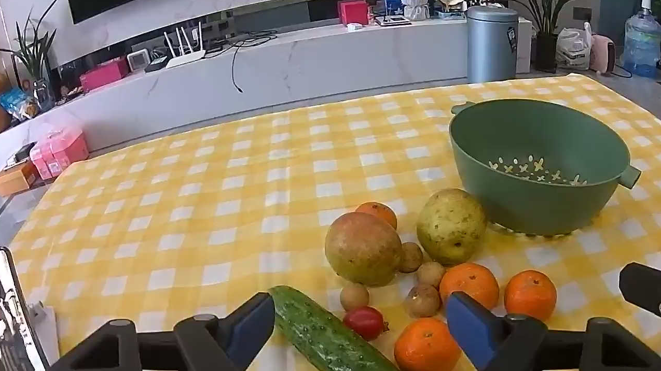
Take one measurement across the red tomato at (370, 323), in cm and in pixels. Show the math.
Real size ≈ 2.8 cm
Edge pixels: (351, 310), (382, 332)
Size in pixels = √((382 - 351)² + (332 - 310)²) = 38 px
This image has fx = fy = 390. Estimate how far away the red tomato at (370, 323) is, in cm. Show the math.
Distance from the camera = focal length × real size / size in pixels = 390 × 2.8 / 38 = 28.7 cm
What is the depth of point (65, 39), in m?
1.53
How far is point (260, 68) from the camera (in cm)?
167.6
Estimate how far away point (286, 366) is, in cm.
27.1
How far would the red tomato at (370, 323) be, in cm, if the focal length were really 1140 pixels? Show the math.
Distance from the camera = focal length × real size / size in pixels = 1140 × 2.8 / 38 = 84.0 cm
